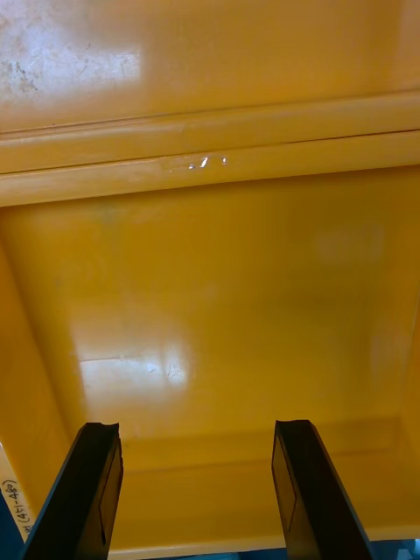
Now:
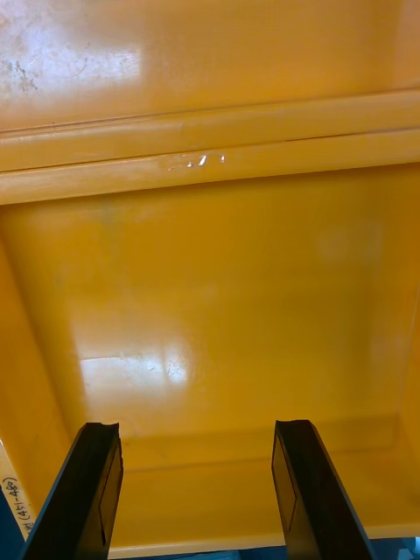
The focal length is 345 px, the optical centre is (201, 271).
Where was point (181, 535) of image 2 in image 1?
[181, 538]
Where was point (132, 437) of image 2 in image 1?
[132, 438]
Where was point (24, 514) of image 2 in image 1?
[23, 516]
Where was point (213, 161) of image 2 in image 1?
[214, 163]
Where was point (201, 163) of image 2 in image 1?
[203, 165]
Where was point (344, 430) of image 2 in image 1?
[344, 432]
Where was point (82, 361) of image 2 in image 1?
[82, 363]
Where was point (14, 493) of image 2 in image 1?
[14, 496]
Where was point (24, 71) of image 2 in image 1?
[24, 72]
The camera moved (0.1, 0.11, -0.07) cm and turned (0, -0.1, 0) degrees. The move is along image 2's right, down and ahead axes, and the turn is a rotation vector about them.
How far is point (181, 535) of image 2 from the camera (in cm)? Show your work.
In image 1: (181, 538)
Lens distortion: too large to triangulate
Depth by eye ≈ 28.4 cm
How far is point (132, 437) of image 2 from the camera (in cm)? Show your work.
In image 1: (132, 438)
Lens distortion: small
Without the rotation = (132, 438) rotated by (0, 0.1, 0) degrees = (133, 438)
Parallax in x = 133 - 132 = 1 px, too small to triangulate
Depth by eye ≈ 31.3 cm
